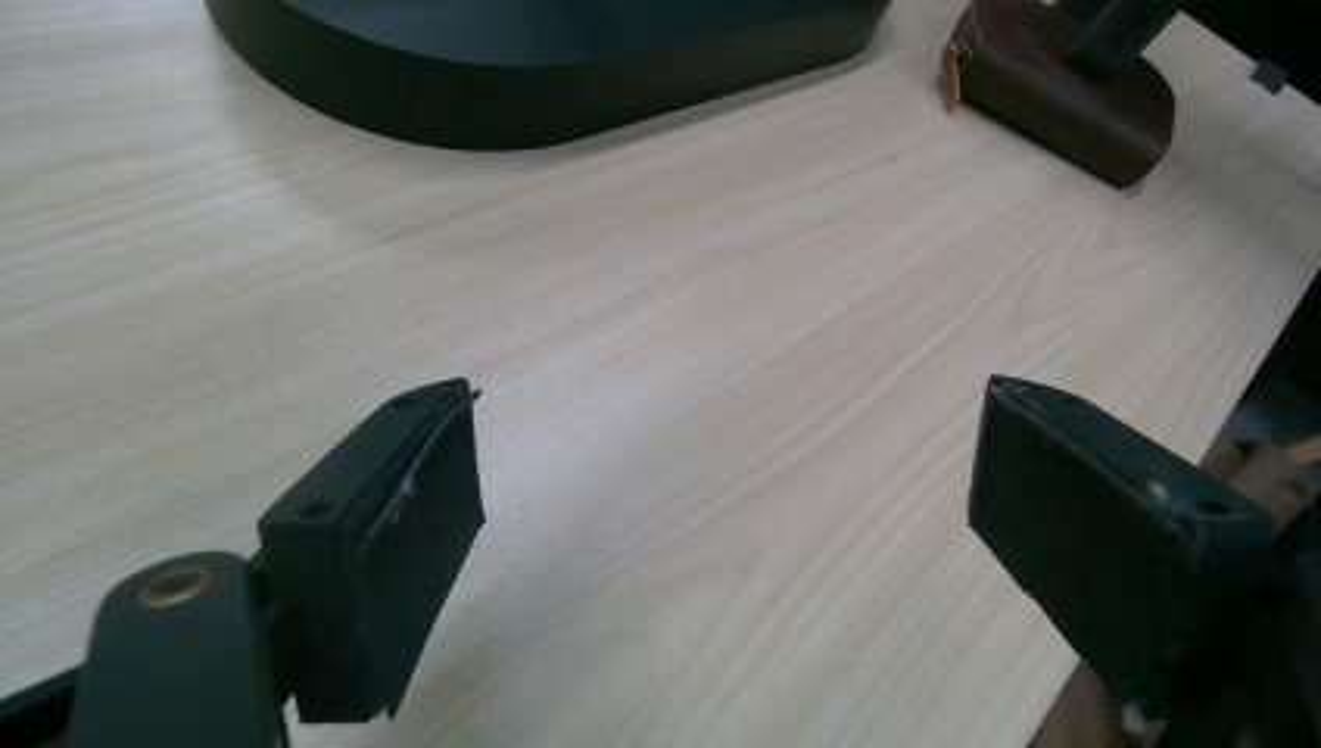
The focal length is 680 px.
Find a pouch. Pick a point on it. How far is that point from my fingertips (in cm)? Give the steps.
Where the fingertips would meet: at (718, 419), depth: about 11.4 cm
Pouch: at (1076, 101), depth: about 29.0 cm
Forward = object depth - fingertip depth = 29.0 - 11.4 = 17.6 cm
Right of the fingertips: about 17.0 cm
Down from the fingertips: about -12.5 cm
Straight-line distance = sqrt(forward^2 + right^2 + down^2) = sqrt(17.6^2 + 17.0^2 + (-12.5)^2) = 27.5 cm
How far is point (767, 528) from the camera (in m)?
0.16
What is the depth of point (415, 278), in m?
0.17
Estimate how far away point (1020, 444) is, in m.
0.09
